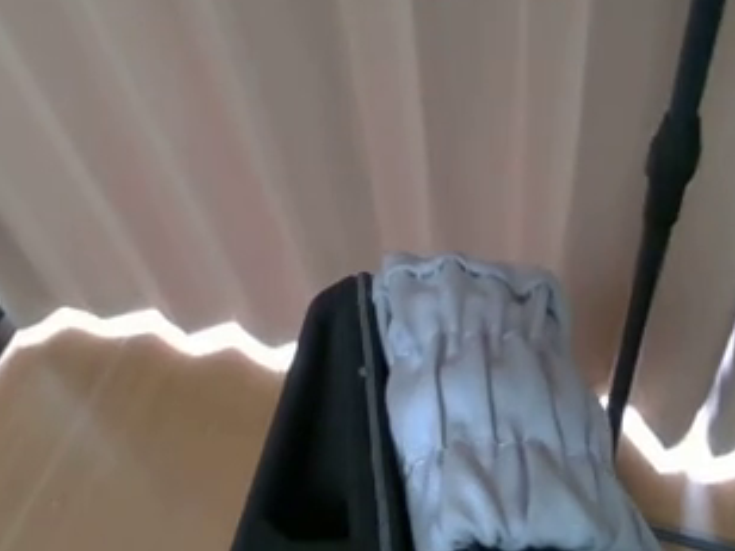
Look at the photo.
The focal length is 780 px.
Operator: camera to point (x=146, y=163) distance pls
In centimetres, please.
Robot: 113.8
Operator: If I drew a straight line from point (x=232, y=192) to point (x=184, y=82), how long would it be in centimetres?
Robot: 18.9
Operator: Given point (x=51, y=70) and point (x=168, y=296), return the one closer to the camera.
Robot: point (x=51, y=70)
Operator: Point (x=232, y=192) — depth in centimetres?
Robot: 112.8
Operator: Can you tell how far point (x=184, y=82) is from the camera in centimetres?
Robot: 98.8
Operator: Check whether the distance from the camera to point (x=526, y=125) is below 40 centimetres.
Robot: no
Operator: What's the 3D distance point (x=626, y=273) to point (x=168, y=296) in centimetres?
Robot: 81.5
Operator: Length of the straight line joining point (x=146, y=163) and point (x=51, y=70) in centimetres?
Robot: 17.8
